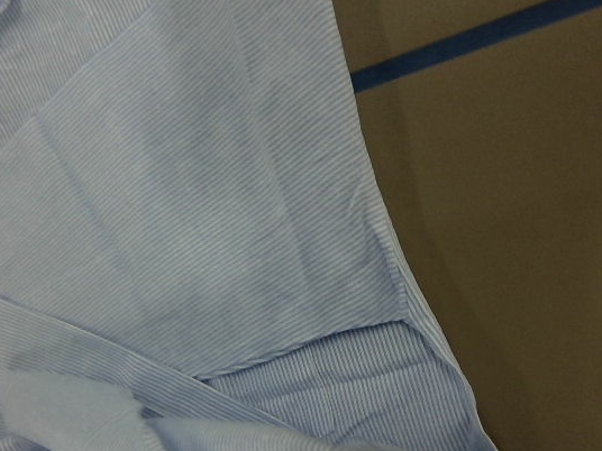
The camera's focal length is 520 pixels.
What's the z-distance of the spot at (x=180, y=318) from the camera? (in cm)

29.6 cm

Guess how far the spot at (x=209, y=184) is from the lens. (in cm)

28.4 cm

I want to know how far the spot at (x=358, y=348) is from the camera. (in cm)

26.8 cm

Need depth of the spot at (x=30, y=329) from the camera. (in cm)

33.4 cm

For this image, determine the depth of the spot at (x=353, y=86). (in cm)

25.5 cm

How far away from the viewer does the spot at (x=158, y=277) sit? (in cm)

29.6 cm

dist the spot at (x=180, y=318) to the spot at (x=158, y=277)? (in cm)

2.6 cm

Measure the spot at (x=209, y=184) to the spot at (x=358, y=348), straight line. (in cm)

11.8 cm

